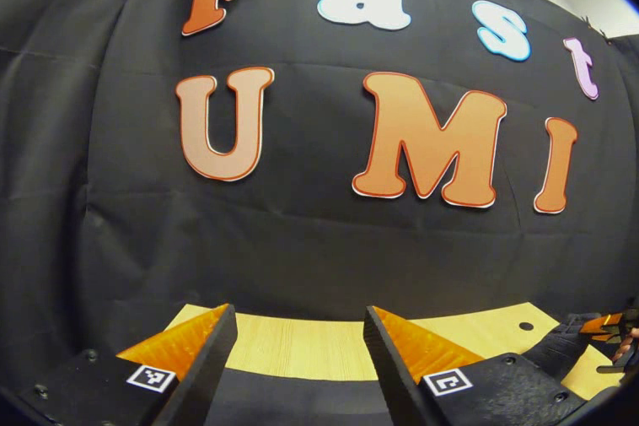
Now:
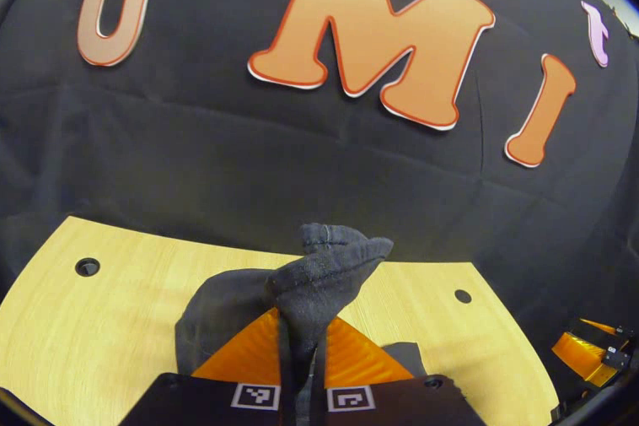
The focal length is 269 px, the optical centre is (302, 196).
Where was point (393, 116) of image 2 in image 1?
[451, 206]
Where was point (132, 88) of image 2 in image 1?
[254, 202]
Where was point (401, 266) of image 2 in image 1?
[473, 315]
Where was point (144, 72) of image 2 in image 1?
[265, 189]
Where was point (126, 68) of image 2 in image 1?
[246, 184]
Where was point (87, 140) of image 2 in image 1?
[204, 240]
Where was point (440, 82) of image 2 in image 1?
[479, 173]
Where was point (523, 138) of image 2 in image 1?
[546, 192]
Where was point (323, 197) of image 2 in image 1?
[410, 274]
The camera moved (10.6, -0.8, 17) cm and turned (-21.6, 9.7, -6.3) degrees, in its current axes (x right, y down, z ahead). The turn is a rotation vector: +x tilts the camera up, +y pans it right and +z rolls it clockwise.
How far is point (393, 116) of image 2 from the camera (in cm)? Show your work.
Same point in image 1: (451, 206)
Lens distortion: too large to triangulate
Depth ≈ 43.1 cm
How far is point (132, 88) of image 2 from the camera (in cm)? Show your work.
Same point in image 1: (254, 202)
Lens distortion: too large to triangulate
Depth ≈ 38.8 cm
